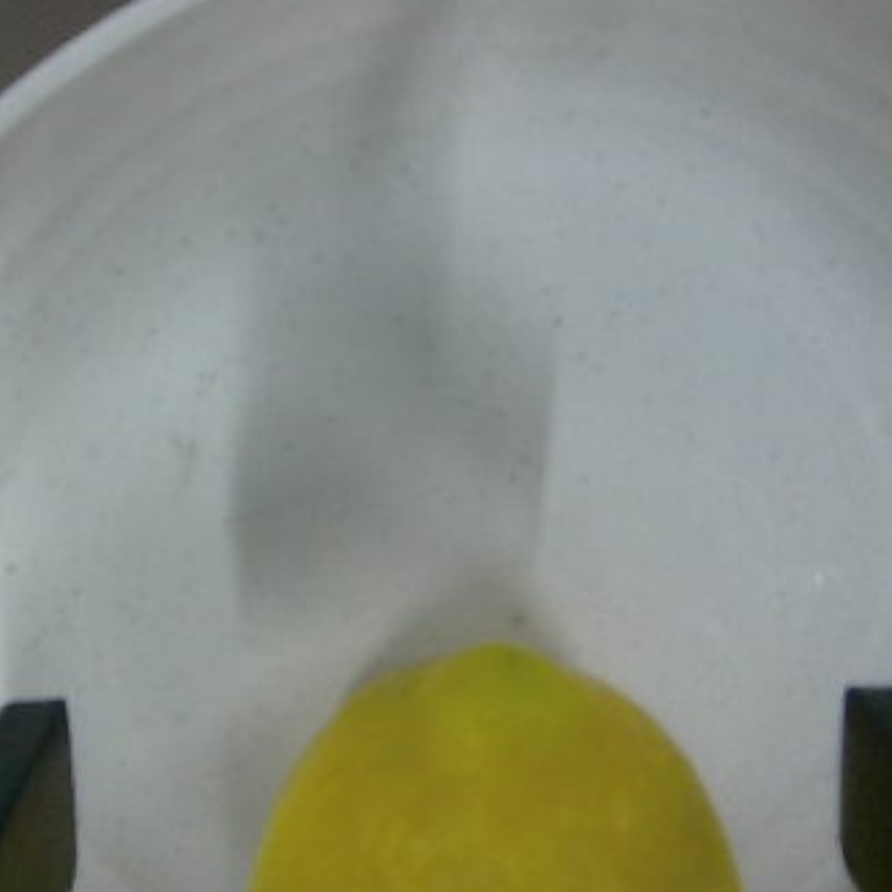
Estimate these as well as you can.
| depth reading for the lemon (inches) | 5.5 |
